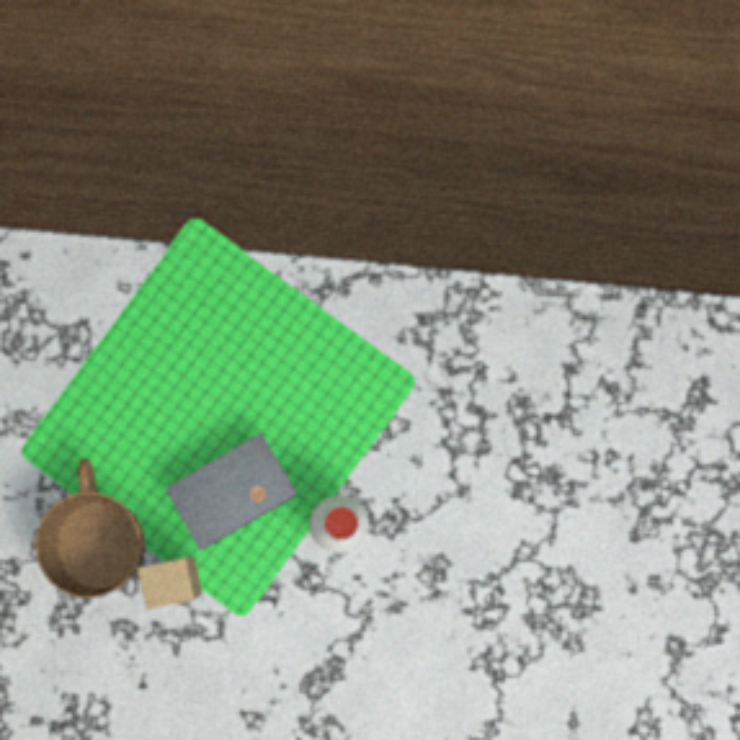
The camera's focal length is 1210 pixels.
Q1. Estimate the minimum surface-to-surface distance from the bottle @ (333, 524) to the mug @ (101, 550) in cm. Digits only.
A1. 15.9

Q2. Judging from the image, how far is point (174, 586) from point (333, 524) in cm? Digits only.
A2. 15.4

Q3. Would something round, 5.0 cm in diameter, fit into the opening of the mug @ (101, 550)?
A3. yes

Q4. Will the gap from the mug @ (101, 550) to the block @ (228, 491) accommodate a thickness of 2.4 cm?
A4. yes

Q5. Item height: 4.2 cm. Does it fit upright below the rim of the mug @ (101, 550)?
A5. yes

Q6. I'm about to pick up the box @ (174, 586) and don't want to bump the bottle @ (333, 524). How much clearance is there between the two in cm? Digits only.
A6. 11.7

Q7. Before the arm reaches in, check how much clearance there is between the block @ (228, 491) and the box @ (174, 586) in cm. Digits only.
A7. 1.1

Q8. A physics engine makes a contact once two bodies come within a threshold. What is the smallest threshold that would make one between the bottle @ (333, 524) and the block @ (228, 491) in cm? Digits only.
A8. 2.2

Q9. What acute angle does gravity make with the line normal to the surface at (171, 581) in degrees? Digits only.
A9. 0

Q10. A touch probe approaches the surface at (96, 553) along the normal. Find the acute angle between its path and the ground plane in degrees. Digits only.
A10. 90

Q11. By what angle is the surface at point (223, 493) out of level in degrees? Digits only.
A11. 0

